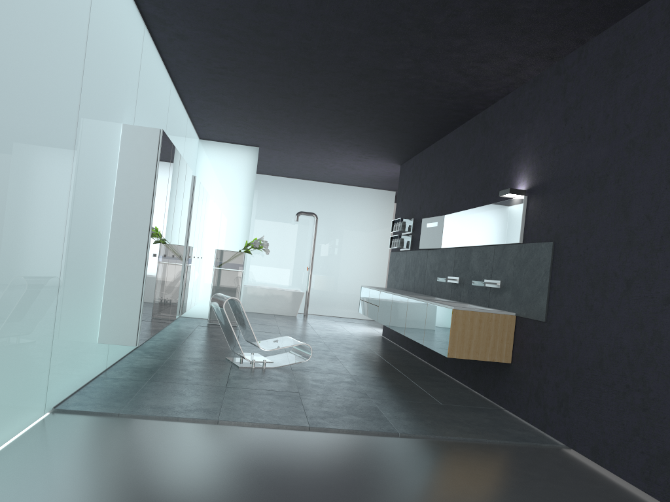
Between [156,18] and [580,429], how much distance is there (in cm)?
579

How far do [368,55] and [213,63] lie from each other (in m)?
2.09

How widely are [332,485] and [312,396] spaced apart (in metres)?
2.39

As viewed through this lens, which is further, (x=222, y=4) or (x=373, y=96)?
(x=373, y=96)

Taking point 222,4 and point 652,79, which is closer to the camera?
point 652,79

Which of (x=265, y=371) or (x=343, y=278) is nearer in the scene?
(x=265, y=371)

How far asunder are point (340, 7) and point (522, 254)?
3.21 meters

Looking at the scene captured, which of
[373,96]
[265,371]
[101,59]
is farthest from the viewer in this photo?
[373,96]

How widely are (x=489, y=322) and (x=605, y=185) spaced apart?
2.00 metres

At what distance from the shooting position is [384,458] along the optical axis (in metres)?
4.34

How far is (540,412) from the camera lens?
224 inches

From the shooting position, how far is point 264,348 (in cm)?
746

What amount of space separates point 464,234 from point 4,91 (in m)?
6.23

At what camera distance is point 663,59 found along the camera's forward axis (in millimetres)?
4441

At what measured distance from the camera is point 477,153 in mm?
8186

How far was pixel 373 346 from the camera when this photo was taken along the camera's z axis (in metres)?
10.8

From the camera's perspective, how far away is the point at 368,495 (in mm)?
3585

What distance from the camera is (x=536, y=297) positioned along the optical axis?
19.6 ft

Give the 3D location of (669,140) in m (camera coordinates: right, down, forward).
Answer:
(2.47, -0.91, 4.28)

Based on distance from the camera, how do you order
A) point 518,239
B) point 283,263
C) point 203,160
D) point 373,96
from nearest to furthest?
point 518,239, point 373,96, point 203,160, point 283,263

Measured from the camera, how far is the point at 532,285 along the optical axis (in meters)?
6.10

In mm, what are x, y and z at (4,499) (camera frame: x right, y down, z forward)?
(-1711, 1221, 3006)

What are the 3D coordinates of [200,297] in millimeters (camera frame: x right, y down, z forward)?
(-2843, 708, 12264)
